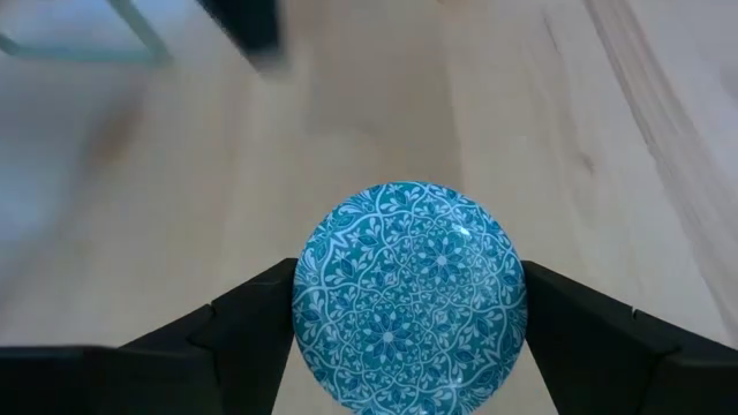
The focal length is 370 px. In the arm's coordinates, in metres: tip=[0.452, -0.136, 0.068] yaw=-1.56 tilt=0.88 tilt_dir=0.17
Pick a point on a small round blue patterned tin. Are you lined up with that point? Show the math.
Small round blue patterned tin: at (411, 307)
Where the gripper would land if it went straight down: (407, 276)
Offset right in the image ≈ 0.002 m
Offset up in the image ≈ -0.011 m
Image right, in the arm's axes = (cos(yaw), sin(yaw)) = (cos(-1.56), sin(-1.56)) = (0.011, -1.000)
Image up, in the arm's axes = (-sin(yaw), cos(yaw)) = (1.000, 0.011)
Move = offset right * image right + offset up * image up = 0.002 * (0.011, -1.000) + (-0.011) * (1.000, 0.011) = (-0.011, -0.002) m
Target = tip + move = (0.452, -0.136) + (-0.011, -0.002) = (0.441, -0.138) m
Distance to move = sqrt((-0.011)^2 + (-0.002)^2) = 0.011 m
Lined up (within 0.02 m)? 0.011 < 0.02, so yes
